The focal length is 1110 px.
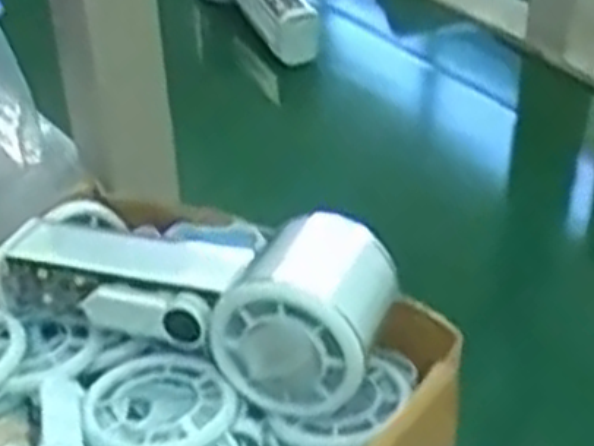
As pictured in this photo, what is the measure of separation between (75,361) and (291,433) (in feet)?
0.298

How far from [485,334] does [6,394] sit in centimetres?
61.4

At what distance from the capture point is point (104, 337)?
439 mm

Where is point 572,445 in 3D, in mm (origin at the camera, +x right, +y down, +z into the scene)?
(257, 207, 1016)

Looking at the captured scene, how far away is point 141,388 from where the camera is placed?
42.3 cm

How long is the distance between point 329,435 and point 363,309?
4.9 centimetres

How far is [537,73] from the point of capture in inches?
29.96

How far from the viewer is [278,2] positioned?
74.1 centimetres

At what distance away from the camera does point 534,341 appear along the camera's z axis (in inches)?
38.05

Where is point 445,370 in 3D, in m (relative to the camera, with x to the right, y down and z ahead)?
(0.053, 0.053, 0.391)

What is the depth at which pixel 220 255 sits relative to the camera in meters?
0.470

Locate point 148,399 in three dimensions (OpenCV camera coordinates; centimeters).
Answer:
(-5.7, 6.8, 42.3)

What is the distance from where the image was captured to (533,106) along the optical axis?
30.83 inches

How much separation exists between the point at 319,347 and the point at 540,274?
560mm

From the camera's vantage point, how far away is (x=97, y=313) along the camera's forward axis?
0.433 metres

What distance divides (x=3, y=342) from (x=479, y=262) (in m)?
0.553

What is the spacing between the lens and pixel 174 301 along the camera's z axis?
41.6cm
